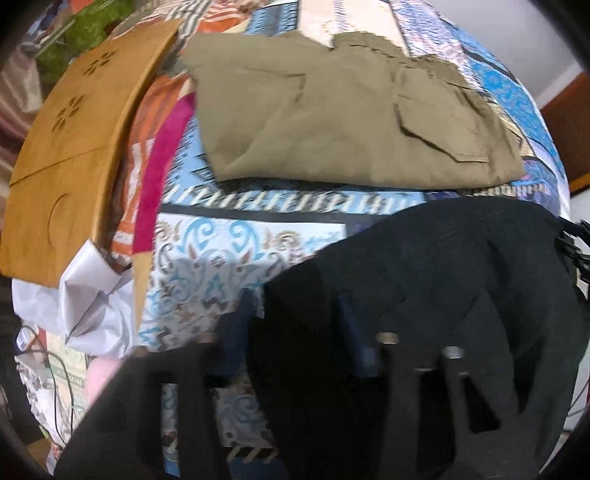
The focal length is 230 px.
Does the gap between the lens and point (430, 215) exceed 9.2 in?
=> no
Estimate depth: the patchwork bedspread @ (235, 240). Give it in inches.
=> 5.5 in
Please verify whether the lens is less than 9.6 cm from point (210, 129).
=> no
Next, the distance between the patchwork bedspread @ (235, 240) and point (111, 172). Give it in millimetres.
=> 192 mm
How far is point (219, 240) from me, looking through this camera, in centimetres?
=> 13.8 cm
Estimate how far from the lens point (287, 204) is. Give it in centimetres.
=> 15.2 cm
